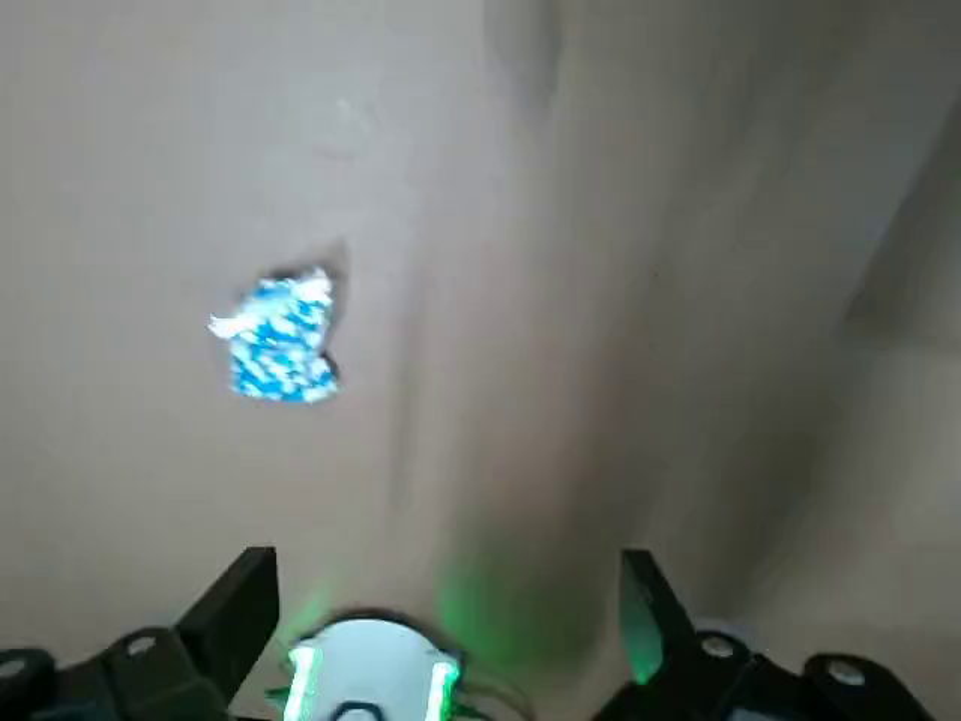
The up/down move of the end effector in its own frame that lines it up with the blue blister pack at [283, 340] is 0.04 meters up.
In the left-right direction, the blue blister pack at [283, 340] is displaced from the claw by 0.15 meters to the left.
